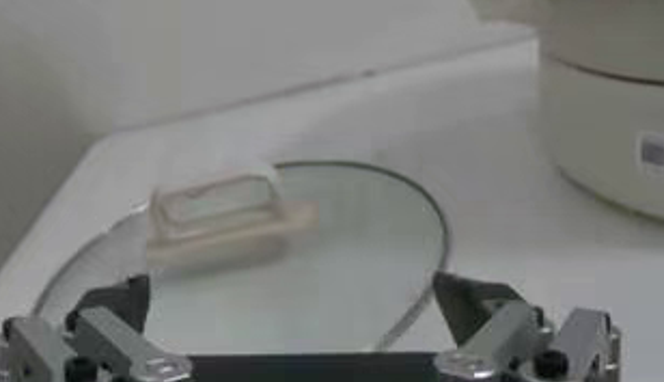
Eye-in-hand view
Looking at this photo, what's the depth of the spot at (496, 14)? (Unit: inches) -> 17.4 inches
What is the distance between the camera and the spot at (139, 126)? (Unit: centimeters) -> 81.2 centimeters
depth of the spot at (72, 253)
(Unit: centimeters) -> 55.2 centimeters
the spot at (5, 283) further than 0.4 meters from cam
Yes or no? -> yes
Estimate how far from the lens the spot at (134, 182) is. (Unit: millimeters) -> 662 millimeters
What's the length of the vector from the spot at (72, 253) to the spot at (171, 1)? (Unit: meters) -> 0.326 meters
